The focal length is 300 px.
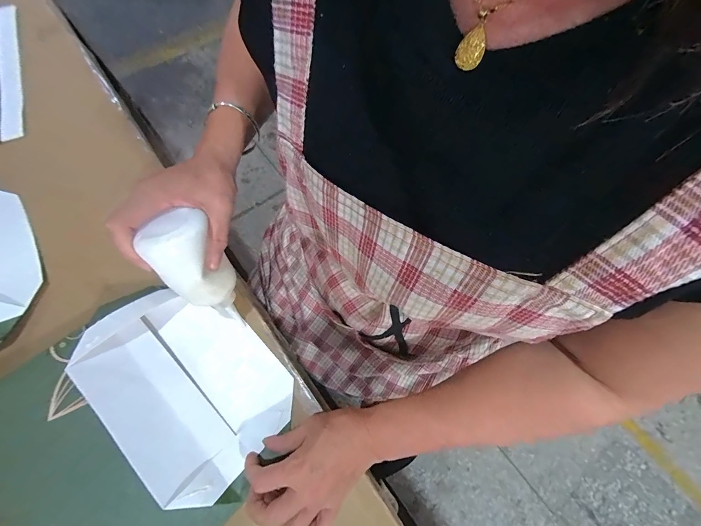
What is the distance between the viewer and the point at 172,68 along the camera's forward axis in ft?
4.792

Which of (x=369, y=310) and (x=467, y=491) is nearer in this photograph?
(x=369, y=310)

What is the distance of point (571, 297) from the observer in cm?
14.7

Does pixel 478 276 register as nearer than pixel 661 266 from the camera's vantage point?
No

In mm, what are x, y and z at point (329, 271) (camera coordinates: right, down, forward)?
(-24, 10, 344)

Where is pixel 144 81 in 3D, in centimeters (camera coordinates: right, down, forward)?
(-98.5, -87.0, 141.2)

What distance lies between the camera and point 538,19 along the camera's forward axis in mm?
120

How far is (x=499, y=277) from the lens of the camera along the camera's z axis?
0.506 ft

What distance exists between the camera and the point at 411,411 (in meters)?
0.284

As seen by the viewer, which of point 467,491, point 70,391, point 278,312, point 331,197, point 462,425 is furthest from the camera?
point 467,491

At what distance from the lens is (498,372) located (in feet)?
0.902

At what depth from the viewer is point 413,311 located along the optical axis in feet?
0.675

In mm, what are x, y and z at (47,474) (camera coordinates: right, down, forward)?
(-375, 261, 366)

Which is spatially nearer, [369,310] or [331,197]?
[331,197]

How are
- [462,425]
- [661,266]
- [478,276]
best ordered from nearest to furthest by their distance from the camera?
[661,266]
[478,276]
[462,425]

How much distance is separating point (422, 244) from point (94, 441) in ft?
1.724

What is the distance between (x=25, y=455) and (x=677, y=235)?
617 millimetres

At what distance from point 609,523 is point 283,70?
1.407 meters

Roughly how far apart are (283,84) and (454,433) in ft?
1.011

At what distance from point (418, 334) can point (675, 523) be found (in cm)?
129.9

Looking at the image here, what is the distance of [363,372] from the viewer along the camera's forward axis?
1.500 ft

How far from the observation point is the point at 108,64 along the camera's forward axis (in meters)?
1.388

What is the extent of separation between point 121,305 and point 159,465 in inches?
6.87
